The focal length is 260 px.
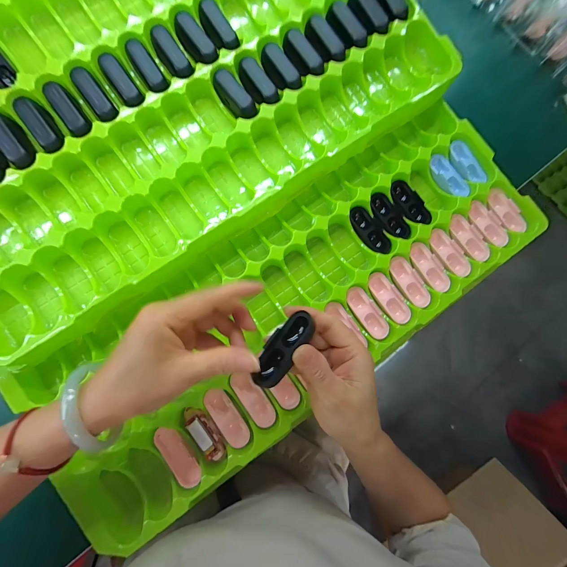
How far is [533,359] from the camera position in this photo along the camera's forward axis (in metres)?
0.898

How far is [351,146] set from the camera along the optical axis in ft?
0.966

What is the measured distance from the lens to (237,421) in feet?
0.891

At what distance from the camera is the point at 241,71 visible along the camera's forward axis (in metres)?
0.290

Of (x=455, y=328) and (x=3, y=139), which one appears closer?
(x=3, y=139)

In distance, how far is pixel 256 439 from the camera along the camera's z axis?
0.259 m

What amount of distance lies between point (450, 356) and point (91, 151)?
44.55 inches

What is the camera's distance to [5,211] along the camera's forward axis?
0.255 metres

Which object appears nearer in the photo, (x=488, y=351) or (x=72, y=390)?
(x=72, y=390)

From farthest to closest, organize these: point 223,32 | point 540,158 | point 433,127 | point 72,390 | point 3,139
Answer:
point 540,158 → point 433,127 → point 223,32 → point 3,139 → point 72,390

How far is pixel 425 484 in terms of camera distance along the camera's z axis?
0.938 feet

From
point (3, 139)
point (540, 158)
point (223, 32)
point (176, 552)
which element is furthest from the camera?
point (540, 158)

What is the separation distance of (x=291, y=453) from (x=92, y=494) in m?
0.245

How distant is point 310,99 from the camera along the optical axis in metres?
0.294

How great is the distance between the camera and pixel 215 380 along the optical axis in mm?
275

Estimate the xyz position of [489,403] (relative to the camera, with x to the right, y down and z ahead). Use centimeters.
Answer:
(72.5, 42.5, 93.0)

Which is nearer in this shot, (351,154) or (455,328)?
(351,154)

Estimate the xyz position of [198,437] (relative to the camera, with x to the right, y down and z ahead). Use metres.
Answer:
(-0.081, 0.147, 0.253)

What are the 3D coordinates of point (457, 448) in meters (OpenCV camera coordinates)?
(0.573, 0.544, 0.868)

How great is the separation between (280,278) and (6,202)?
0.277 m

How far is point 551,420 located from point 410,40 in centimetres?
110.3

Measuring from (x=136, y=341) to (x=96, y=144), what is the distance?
0.220 metres

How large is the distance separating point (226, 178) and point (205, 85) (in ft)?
0.319
